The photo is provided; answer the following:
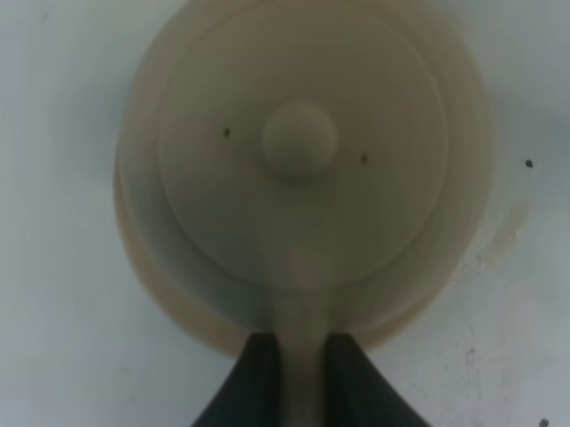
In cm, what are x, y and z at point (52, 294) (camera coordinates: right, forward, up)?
(-8.7, 20.7, -3.1)

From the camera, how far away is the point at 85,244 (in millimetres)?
202

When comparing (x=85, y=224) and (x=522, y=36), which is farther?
(x=85, y=224)

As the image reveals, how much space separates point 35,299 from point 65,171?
2.00 inches

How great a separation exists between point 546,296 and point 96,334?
0.158 meters

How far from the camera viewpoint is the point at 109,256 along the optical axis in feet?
0.659

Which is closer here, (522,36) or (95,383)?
(522,36)

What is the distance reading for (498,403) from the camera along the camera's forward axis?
0.592 feet

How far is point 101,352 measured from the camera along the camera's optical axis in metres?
0.205

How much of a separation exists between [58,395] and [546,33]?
211 millimetres

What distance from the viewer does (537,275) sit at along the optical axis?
174mm

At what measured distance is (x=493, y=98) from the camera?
169mm

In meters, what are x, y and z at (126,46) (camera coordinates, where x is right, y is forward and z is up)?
(-0.055, 0.190, 0.057)

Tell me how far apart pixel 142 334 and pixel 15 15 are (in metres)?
0.124

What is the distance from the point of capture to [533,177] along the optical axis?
17.0cm

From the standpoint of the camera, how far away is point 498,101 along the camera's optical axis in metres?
0.169
